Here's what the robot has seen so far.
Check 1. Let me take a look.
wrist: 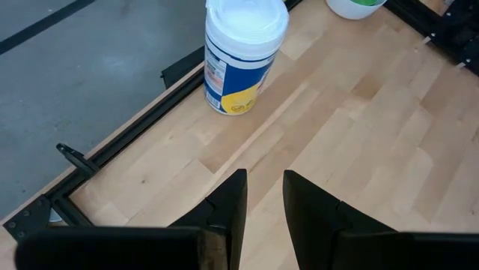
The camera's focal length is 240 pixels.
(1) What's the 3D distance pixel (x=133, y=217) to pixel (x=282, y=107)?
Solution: around 34.7 centimeters
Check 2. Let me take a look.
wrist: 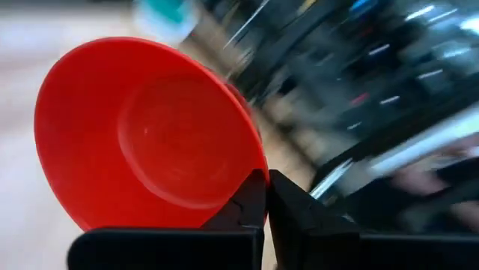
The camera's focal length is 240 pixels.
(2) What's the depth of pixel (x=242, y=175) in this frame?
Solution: around 13.6 centimeters
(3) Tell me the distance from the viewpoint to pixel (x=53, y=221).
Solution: around 31.2 centimeters
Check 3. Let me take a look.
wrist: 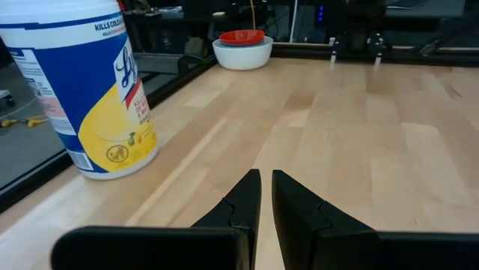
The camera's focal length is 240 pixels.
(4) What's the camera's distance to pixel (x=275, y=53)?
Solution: around 71.7 centimeters
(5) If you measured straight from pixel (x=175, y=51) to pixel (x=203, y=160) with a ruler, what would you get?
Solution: around 407.1 centimeters
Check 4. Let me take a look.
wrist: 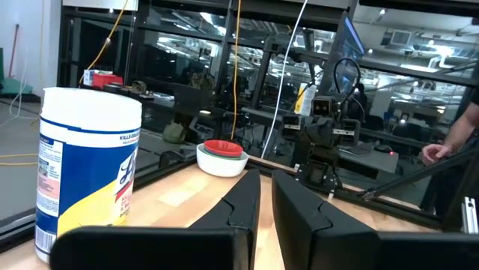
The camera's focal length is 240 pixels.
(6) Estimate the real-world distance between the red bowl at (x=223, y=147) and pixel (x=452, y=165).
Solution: around 64.2 centimeters
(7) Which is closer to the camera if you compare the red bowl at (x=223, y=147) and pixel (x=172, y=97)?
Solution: the red bowl at (x=223, y=147)
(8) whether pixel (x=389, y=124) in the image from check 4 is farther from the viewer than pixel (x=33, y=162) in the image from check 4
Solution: yes
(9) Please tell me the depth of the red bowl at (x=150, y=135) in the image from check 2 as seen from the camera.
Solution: around 14.9 centimeters
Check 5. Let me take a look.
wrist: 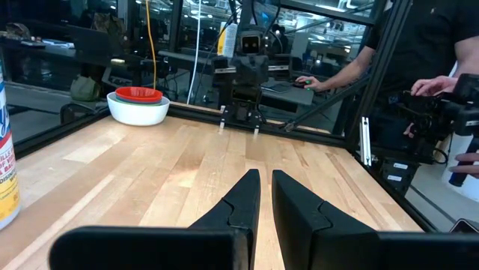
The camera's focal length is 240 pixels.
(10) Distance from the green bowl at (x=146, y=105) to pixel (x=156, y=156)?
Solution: around 18.4 centimeters
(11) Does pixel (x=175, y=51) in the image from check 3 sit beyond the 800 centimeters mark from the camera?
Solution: no
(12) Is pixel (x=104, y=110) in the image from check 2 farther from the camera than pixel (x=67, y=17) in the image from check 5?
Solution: no
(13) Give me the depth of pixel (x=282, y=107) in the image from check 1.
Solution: around 50.9 centimeters
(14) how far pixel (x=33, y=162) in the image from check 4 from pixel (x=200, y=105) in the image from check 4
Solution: around 164.6 centimeters
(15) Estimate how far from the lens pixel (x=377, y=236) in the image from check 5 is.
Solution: around 3.6 centimeters
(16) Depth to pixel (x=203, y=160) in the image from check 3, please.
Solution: around 32.8 centimeters
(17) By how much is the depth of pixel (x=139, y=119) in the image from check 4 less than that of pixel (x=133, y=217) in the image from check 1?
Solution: 7.6 centimeters
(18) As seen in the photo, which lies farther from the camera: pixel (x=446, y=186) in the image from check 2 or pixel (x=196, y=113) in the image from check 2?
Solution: pixel (x=446, y=186) in the image from check 2
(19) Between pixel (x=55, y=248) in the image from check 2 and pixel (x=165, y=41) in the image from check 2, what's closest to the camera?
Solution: pixel (x=55, y=248) in the image from check 2
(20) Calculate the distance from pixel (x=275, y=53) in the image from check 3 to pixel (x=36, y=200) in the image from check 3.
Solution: around 63.9 centimeters
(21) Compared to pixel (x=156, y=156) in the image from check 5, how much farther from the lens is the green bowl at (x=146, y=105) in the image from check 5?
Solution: around 12.0 centimeters
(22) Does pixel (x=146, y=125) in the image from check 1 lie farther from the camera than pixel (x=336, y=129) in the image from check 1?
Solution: no
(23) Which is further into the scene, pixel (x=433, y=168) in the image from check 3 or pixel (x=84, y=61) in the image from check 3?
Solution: pixel (x=433, y=168) in the image from check 3
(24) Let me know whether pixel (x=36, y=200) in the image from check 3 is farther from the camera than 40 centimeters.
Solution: no
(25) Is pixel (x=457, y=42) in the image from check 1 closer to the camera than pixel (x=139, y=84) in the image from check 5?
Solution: yes
